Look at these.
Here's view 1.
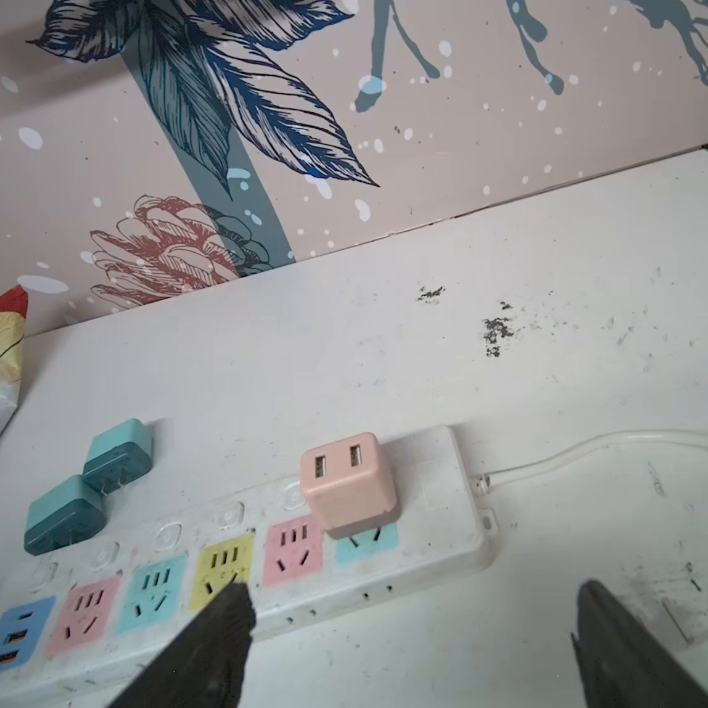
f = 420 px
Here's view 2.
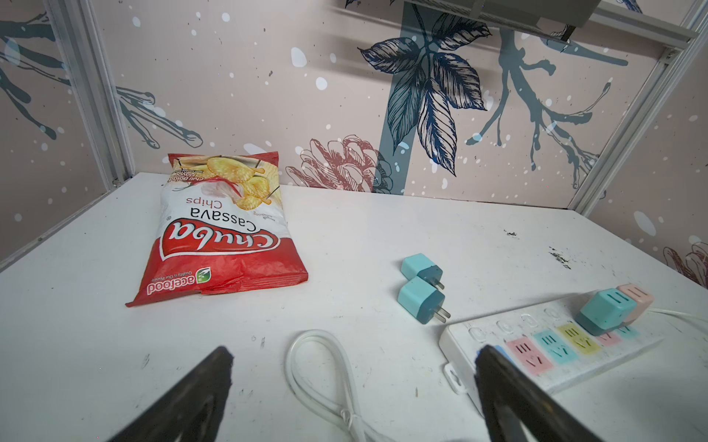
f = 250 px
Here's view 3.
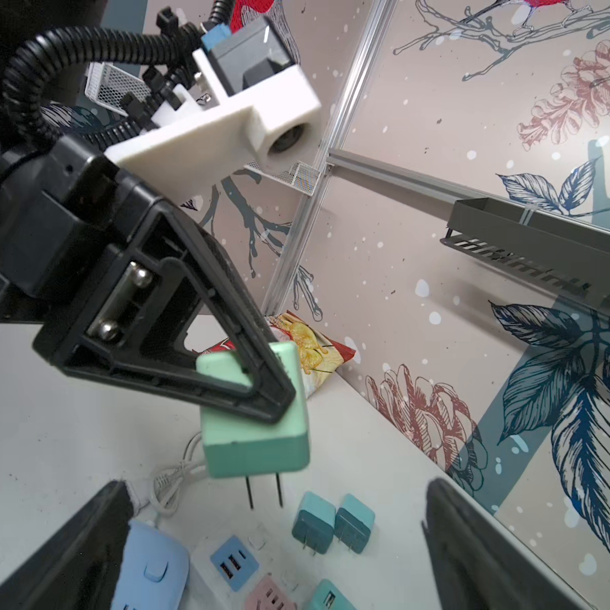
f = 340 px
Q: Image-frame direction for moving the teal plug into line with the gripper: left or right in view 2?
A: left
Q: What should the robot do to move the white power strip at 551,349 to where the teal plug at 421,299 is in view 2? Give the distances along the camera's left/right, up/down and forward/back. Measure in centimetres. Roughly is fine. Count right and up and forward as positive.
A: (-13, +4, +3)
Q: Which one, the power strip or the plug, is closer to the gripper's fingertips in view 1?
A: plug
